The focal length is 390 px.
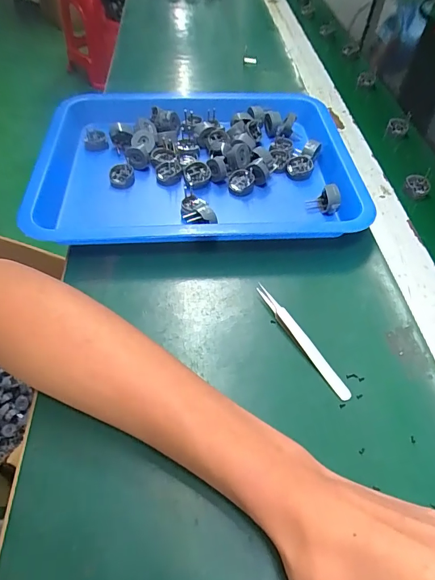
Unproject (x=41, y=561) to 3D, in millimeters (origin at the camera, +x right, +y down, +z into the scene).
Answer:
(-99, 152, 219)

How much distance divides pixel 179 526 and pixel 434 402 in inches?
7.52

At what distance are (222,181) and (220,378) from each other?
9.15 inches

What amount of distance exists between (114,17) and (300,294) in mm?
2037

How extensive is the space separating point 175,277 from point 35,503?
0.199 meters

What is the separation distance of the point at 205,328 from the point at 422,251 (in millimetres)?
229

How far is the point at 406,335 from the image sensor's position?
1.014 feet

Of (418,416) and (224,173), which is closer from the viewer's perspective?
(418,416)

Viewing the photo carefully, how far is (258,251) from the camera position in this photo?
1.234 ft

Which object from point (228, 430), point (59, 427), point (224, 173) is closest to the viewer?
point (228, 430)

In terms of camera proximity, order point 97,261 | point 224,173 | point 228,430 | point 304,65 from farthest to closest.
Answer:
point 304,65
point 224,173
point 97,261
point 228,430

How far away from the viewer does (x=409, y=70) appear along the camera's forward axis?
1.243 meters

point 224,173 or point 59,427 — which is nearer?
point 59,427

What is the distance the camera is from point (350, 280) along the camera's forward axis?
349mm

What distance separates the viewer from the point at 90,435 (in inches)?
10.20

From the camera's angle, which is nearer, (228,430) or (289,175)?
(228,430)

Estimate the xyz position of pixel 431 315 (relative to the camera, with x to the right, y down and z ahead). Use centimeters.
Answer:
(18.2, 2.1, 33.1)

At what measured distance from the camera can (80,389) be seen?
0.240 metres

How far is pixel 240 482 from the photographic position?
0.680 feet

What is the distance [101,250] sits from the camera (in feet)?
1.221

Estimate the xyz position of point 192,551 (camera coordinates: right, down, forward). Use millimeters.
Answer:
(-14, 149, 222)

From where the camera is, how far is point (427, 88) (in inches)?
44.04

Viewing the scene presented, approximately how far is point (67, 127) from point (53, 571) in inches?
17.92
